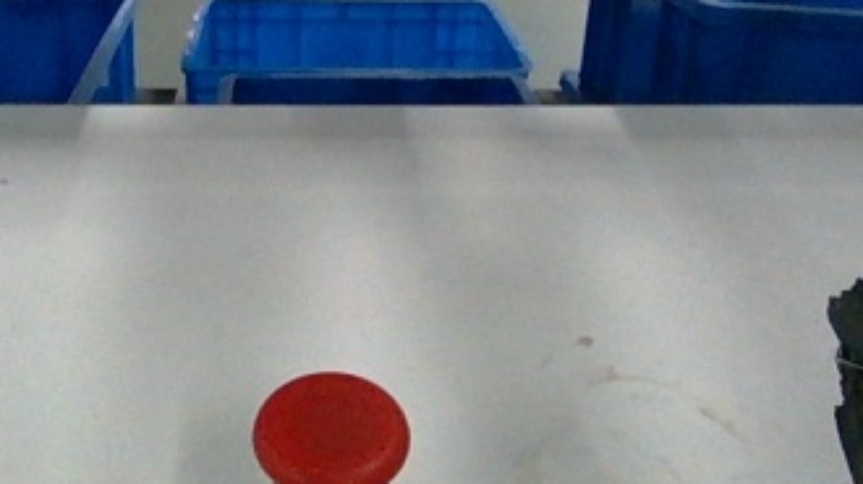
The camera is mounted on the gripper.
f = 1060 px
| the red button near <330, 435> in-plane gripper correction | left 0.001 meters, then down 0.128 meters |
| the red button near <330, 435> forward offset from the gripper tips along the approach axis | 0.108 meters |
